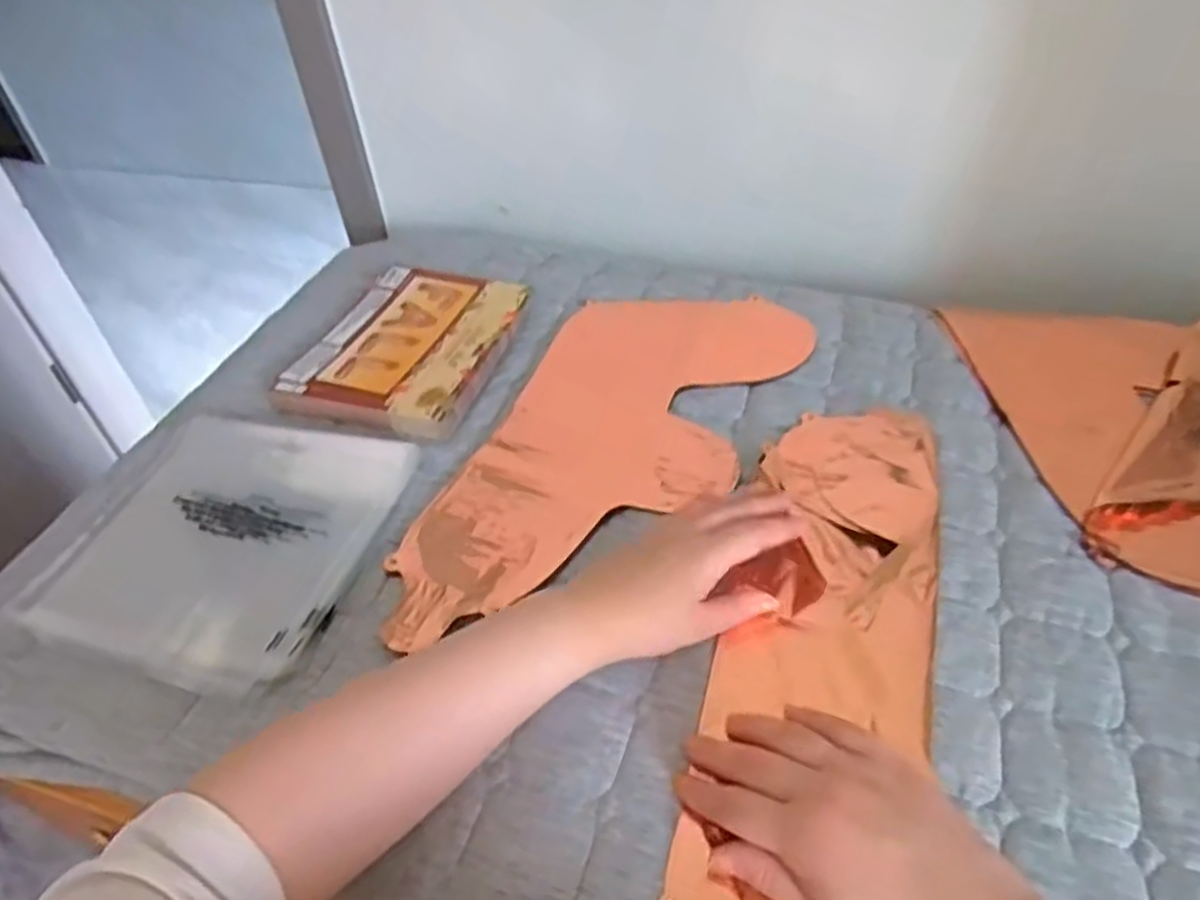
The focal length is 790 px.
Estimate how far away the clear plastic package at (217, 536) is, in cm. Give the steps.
Edges: (19, 624), (417, 449)
Real span ≈ 31.5 cm
Span in pixels = √((417 − 19)² + (624 − 449)²) = 435 px
Distance from the camera = focal length × real span ÷ span in pixels = 790 × 31.5 ÷ 435 = 57.2 cm
